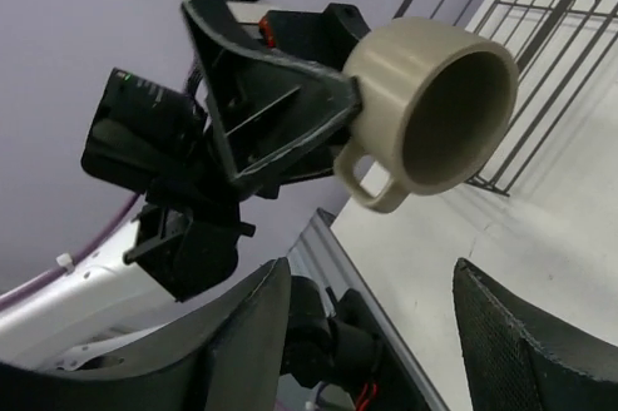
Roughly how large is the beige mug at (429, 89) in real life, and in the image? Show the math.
True size ≈ 6.9 cm
Endpoints: (419, 193), (436, 21)
Size in the image = √((436 - 419)² + (193 - 21)²) = 173 px
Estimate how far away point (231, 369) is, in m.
0.088
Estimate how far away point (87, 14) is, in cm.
54.7
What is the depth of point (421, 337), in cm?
49.8
